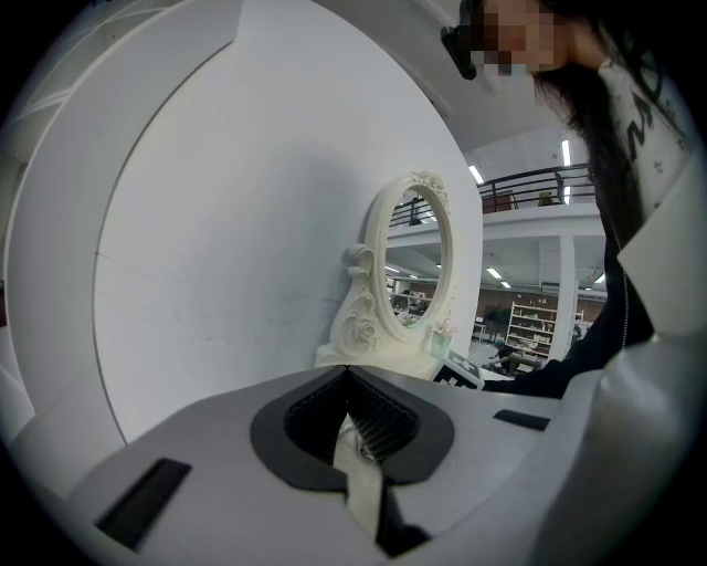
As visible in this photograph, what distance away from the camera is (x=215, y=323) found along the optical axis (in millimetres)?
317

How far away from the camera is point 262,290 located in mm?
370

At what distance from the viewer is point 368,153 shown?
47.5 centimetres

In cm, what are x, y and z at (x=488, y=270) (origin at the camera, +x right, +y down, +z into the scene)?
(442.5, -37.6, 446.8)

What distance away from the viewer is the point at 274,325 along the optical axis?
38.9 centimetres

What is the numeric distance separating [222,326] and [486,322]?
8.423 m

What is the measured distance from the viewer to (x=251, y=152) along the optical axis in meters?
0.315

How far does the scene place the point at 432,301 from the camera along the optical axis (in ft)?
2.419

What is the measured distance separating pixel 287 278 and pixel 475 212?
1359 mm

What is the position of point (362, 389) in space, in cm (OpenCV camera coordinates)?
(0.7, 6.2, 8.5)

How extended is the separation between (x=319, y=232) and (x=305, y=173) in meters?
0.169

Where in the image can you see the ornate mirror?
(409, 266)

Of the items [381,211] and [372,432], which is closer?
[372,432]

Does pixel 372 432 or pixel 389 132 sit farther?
pixel 389 132

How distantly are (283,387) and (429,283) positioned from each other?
0.800 metres

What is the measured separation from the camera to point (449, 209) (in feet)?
2.227

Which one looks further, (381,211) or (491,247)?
(491,247)

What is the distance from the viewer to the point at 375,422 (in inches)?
2.99
